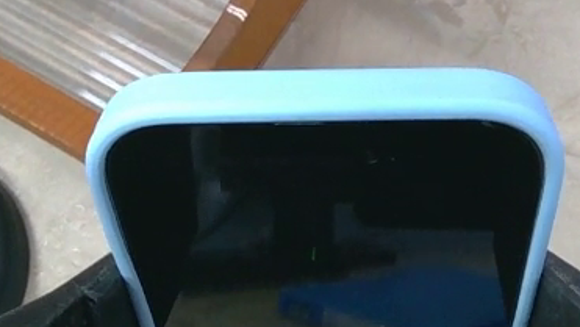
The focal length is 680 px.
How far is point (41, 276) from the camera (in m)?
0.281
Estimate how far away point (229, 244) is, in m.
0.116
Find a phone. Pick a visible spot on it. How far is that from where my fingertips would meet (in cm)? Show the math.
Where the fingertips would meet: pixel (333, 252), depth ≈ 15.0 cm
Phone: pixel (325, 202), depth ≈ 11.0 cm
Forward = object depth − fingertip depth = 11.0 − 15.0 = -4.0 cm
Right of the fingertips ≈ -0.1 cm
Down from the fingertips ≈ -1.2 cm
Distance = √(forward² + right² + down²) = √((-4.0)² + (-0.1)² + (-1.2)²) = 4.2 cm
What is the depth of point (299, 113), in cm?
10.0
